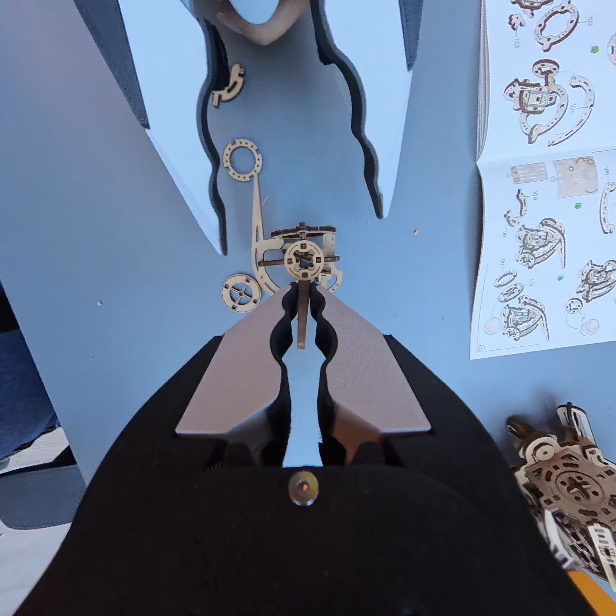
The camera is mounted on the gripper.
depth of the surface at <438, 68>
Answer in a sentence.
The range from the camera to the surface at <438, 68> is 166 mm.
depth from camera for the surface at <14, 251>
Answer in a sentence.
The image puts the surface at <14, 251> at a depth of 184 mm.
Need depth of the surface at <456, 108> from the camera. Answer in a sentence.
In this image, the depth of the surface at <456, 108> is roughly 172 mm.
Measure how far the surface at <530, 41> and the surface at <178, 19> are from each other. Answer in a sentence.
The direct distance between the surface at <530, 41> and the surface at <178, 19> works out to 206 mm.
From where this photo was taken, how far away is the surface at <9, 549>? Answer in a sentence.
The camera sees the surface at <9, 549> at a depth of 1145 mm.
